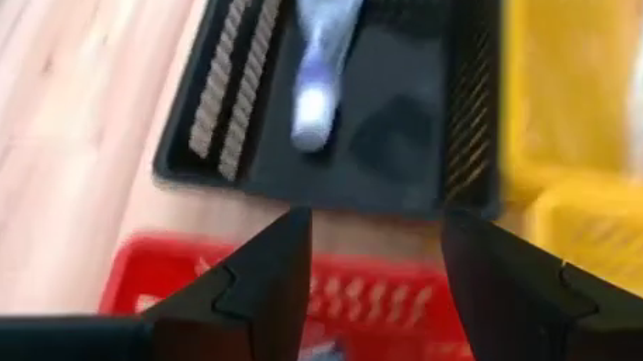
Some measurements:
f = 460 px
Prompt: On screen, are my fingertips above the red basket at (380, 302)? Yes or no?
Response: Yes

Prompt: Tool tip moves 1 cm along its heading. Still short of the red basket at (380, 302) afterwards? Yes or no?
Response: Yes

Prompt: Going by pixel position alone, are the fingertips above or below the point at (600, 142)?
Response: Below

